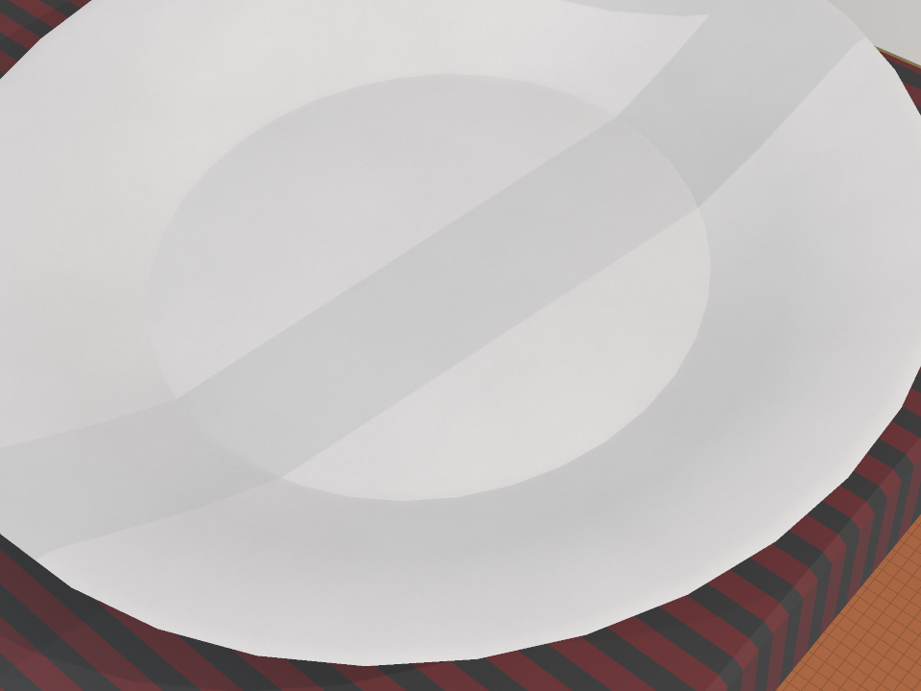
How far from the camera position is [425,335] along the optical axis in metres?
0.319

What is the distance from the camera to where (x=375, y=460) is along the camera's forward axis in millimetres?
301

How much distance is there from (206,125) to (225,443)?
8.4 centimetres

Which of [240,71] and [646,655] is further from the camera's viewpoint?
[240,71]

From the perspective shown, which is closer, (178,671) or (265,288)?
(178,671)

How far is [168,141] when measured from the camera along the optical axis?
0.354m

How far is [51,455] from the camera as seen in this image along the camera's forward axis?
293 mm

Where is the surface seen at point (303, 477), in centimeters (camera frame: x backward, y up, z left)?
(-30.0, -2.4, 2.9)

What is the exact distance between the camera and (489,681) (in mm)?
276

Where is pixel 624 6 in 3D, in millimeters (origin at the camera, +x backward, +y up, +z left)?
(-361, 74, -36)

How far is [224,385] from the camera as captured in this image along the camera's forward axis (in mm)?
315

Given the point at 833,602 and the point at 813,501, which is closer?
the point at 813,501

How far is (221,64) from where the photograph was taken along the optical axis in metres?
0.364

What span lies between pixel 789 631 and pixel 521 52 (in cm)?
14.5

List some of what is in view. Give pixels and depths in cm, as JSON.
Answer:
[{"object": "plate", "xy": [442, 308], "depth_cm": 32.3}]

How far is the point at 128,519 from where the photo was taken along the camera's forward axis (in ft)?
0.931

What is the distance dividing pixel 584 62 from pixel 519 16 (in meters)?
0.020

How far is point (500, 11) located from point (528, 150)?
39 mm
